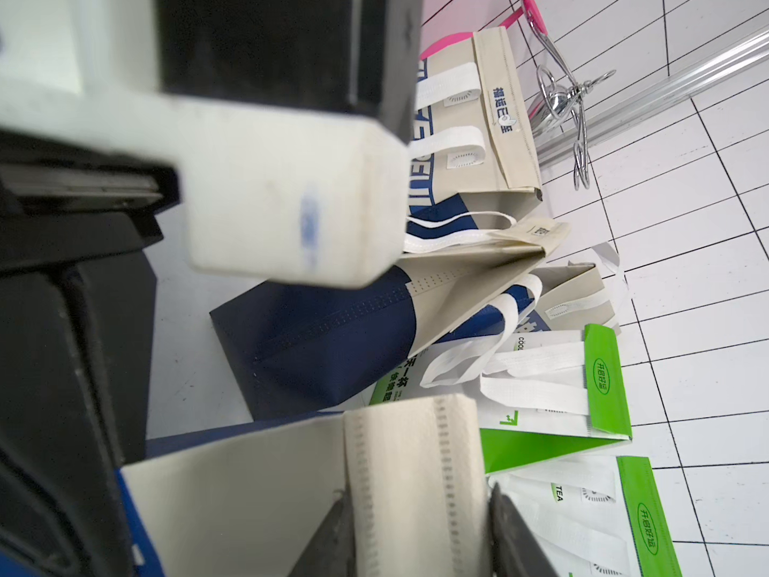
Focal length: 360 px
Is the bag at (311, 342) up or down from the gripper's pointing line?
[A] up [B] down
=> [B] down
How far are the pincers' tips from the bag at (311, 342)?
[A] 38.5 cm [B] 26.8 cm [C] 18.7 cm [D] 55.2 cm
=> [C] 18.7 cm
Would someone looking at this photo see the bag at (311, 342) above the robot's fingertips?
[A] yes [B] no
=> [A] yes
